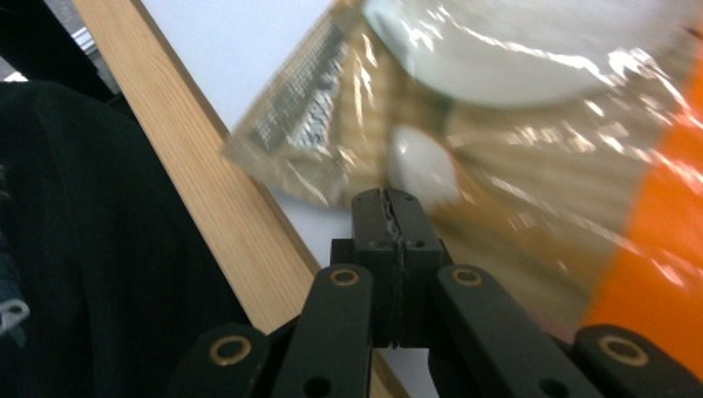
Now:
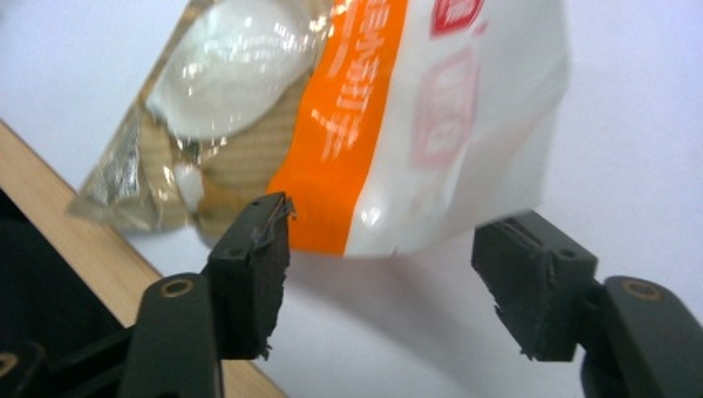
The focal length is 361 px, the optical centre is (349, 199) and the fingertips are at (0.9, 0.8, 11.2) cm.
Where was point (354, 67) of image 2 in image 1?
out of view
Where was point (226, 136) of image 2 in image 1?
[509, 108]
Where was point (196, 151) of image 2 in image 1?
[446, 116]
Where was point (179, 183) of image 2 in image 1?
[401, 157]
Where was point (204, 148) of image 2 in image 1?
[464, 116]
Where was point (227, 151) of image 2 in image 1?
[508, 135]
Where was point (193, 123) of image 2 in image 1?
[454, 69]
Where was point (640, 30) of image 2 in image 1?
out of view
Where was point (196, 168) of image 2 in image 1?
[440, 144]
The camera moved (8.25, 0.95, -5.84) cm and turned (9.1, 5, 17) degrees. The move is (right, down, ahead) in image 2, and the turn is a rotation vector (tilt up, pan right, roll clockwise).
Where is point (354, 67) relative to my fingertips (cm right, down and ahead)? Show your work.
Same point in image 1: out of view, so can't triangulate
Estimated depth ≈ 15.2 cm
Right of the camera = (x − centre x) × depth / focal length = (354 − 349) × 15.2 / 361 = 0.2 cm
Down from the camera = (y − centre y) × depth / focal length = (67 − 199) × 15.2 / 361 = -5.6 cm
Offset = (right, down, depth) − fingertips = (0.2, -5.6, 15.2) − (0.9, 0.8, 11.2) = (-0.7, -6.4, 4.0) cm
If I closed now, would that point be between the fingertips? no
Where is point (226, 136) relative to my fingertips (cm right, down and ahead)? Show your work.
Same point in image 1: (509, 108)
Lens distortion: small
Without the rotation = (509, 108) rotated by (-9.1, -5, -17) degrees = (445, 133)
Parallax in x = 445 − 226 = 219 px
Pixels from centre = 445 − 349 = 96 px
Depth = (focal length × move right − pixels from centre × move ahead) / parallax = (361 × 8.25 − 96 × (-5.84)) / 219 = (2978.25 − (-560.64)) / 219 = 3538.89 / 219 = 16.2 cm
Right of the camera = (x − centre x) × depth / focal length = (226 − 349) × 16.2 / 361 = -5.5 cm
Down from the camera = (y − centre y) × depth / focal length = (136 − 199) × 16.2 / 361 = -2.8 cm
Offset = (right, down, depth) − fingertips = (-5.5, -2.8, 16.2) − (0.9, 0.8, 11.2) = (-6.4, -3.6, 5.0) cm
If I closed now, would that point be between the fingertips? no
